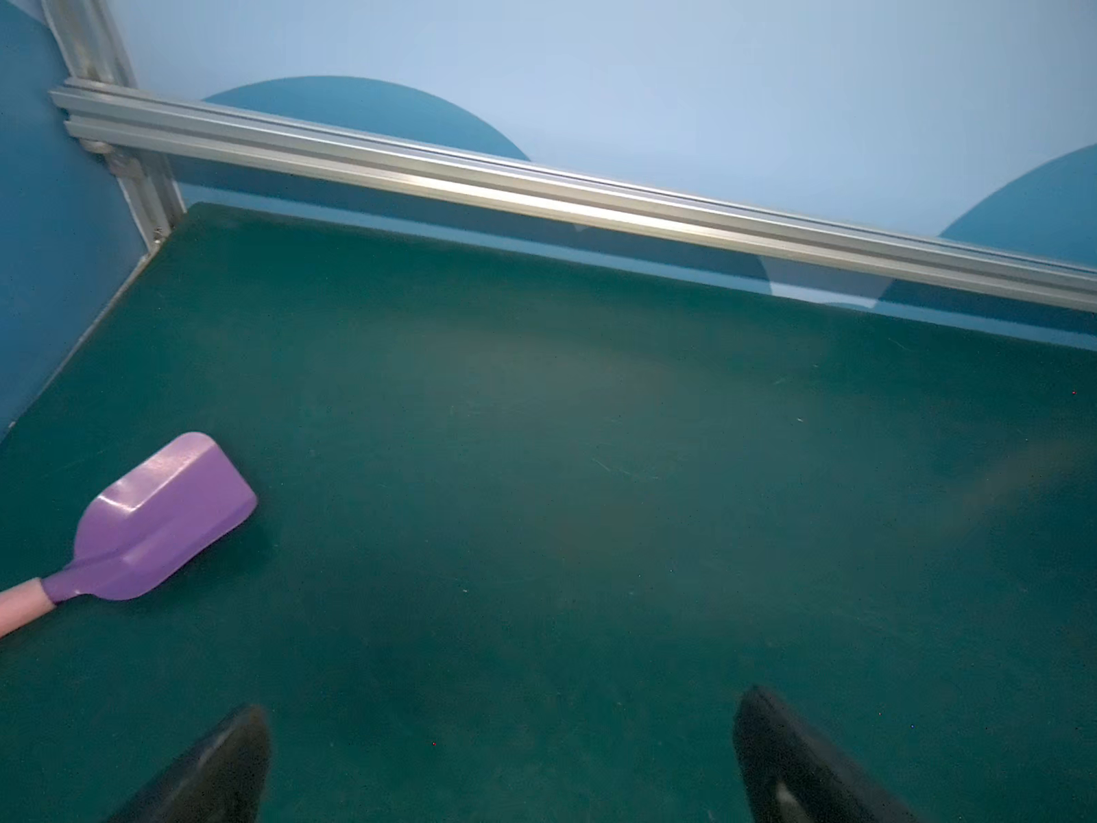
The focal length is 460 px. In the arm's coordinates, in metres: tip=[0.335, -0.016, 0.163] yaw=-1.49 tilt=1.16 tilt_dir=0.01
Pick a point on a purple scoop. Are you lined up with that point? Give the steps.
Purple scoop: pixel (184, 498)
Spot straight below the gripper: (434, 805)
Offset right in the picture ≈ -0.149 m
Offset up in the picture ≈ 0.129 m
Picture right, in the arm's axes = (cos(yaw), sin(yaw)) = (cos(-1.49), sin(-1.49)) = (0.081, -0.997)
Picture up, in the arm's axes = (-sin(yaw), cos(yaw)) = (0.997, 0.081)
Move = offset right · picture right + offset up · picture up = -0.149 · (0.081, -0.997) + 0.129 · (0.997, 0.081) = (0.117, 0.159) m
Goal = tip + move = (0.335, -0.016) + (0.117, 0.159) = (0.452, 0.143) m
Length of the move = √(0.117² + 0.159²) = 0.197 m
Lined up (within 0.02 m)? 0.197 ≥ 0.02, so no
